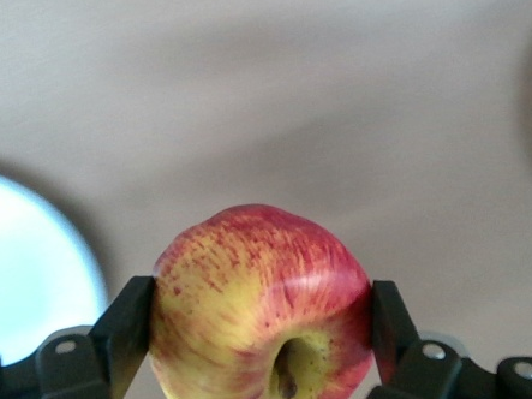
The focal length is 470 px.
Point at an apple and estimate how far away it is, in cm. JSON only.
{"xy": [259, 320], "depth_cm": 11.9}
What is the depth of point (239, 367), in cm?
11.6
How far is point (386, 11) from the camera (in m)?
0.340
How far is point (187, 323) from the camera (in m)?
0.117
